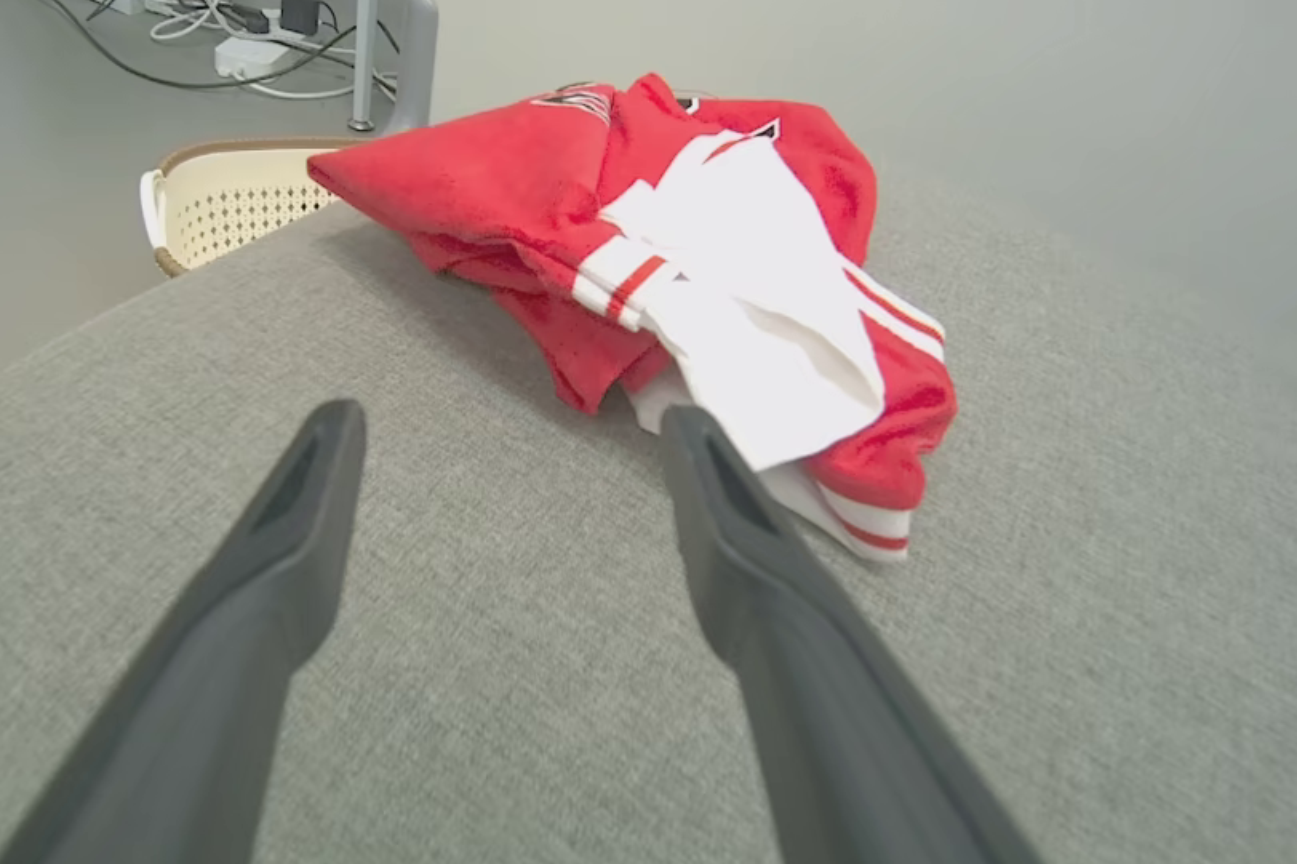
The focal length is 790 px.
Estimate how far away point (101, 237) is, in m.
0.92
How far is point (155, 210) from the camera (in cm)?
63.2
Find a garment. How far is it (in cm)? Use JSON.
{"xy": [654, 215], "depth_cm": 22.5}
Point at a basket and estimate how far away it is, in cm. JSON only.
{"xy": [227, 191], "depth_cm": 78.1}
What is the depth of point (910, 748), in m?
0.06
